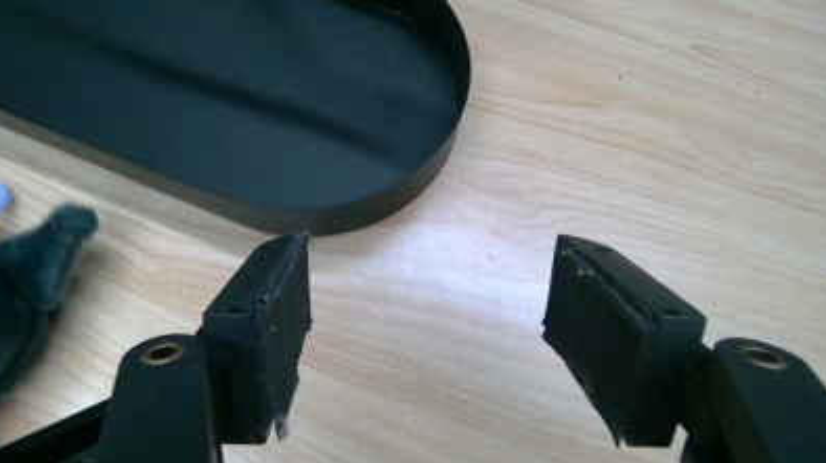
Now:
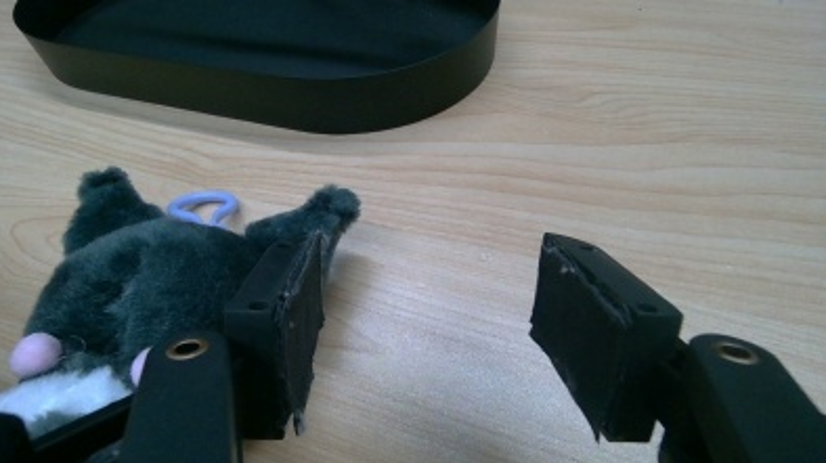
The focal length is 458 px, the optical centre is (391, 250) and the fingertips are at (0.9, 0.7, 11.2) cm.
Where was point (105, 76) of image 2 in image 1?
[18, 126]
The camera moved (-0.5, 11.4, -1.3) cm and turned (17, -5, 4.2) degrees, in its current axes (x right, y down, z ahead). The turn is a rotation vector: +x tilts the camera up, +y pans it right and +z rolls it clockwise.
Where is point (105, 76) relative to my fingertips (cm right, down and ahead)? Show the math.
Same point in image 1: (18, 126)
Lens distortion: small
Corrected for the turn = (18, 126) rotated by (-17, 5, -4.2) degrees = (86, 292)
Parallax in y = 292 - 76 = 216 px
Pixels from centre = 292 - 250 = 42 px
Depth = (focal length * move down - pixels from centre * move ahead) / parallax = (458 * 11.4 - 42 * (-1.3)) / 216 = (5221.2 - (-54.6)) / 216 = 5275.8 / 216 = 24.4 cm
Right of the camera: about -15.4 cm
Down from the camera: about -9.4 cm
From the fingertips = (right, down, depth) - fingertips = (-15.4, -9.4, 24.4) - (0.9, 0.7, 11.2) = (-16.3, -10.1, 13.2) cm
Between the fingers? no
